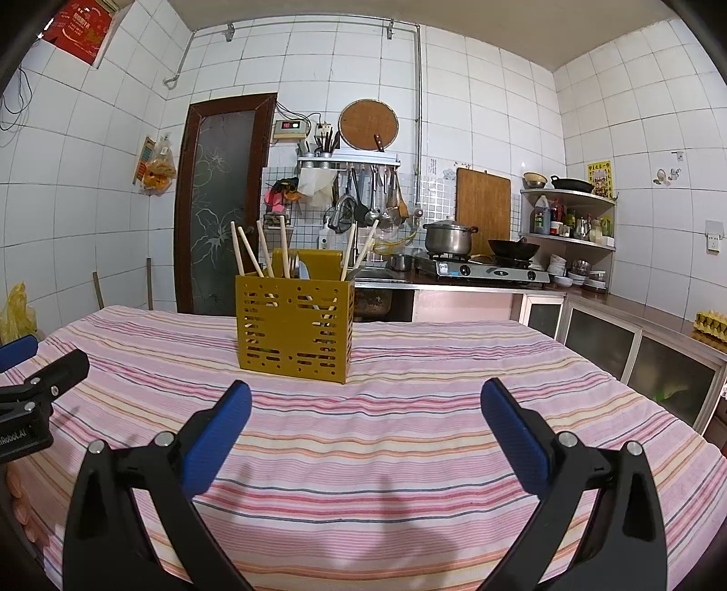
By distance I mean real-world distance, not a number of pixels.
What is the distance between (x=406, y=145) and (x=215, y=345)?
5.368 feet

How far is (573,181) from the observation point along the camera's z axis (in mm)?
1329

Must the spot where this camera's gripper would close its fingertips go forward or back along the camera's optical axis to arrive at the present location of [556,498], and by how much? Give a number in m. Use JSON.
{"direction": "back", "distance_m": 0.088}

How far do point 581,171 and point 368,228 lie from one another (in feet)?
5.86

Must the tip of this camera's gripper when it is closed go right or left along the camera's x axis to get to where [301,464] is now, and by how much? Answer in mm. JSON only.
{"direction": "left", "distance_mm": 53}

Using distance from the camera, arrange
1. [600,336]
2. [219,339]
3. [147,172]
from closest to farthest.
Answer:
[219,339] → [600,336] → [147,172]

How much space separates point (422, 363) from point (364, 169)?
1410 mm

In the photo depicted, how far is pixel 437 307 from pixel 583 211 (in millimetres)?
1420

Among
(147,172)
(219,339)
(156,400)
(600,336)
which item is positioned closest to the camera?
(156,400)

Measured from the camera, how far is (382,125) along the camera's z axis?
150.7 cm

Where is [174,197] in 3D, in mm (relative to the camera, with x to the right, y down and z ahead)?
(-1277, -681, 1476)

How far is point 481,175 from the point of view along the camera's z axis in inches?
64.46

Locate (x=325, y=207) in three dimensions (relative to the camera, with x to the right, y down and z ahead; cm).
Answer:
(-23.3, -54.1, 159.0)

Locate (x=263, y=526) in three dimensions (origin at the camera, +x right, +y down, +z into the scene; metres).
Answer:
(-0.068, 0.153, 0.133)

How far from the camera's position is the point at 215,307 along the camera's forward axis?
169.8 cm

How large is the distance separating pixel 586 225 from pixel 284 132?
79.51 inches

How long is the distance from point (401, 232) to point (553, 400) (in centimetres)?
147.0

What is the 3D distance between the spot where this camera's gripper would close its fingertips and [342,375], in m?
0.23

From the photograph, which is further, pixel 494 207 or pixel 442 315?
pixel 494 207

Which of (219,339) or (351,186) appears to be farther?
(351,186)

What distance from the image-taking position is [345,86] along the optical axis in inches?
56.51

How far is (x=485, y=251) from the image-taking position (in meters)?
1.73

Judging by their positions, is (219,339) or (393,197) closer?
(219,339)

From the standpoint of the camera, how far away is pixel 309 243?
163.5 cm

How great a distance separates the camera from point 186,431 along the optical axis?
67 mm

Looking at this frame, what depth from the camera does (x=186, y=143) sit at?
4.596 feet

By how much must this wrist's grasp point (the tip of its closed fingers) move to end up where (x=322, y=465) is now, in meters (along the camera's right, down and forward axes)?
(-0.036, 0.102, 0.074)
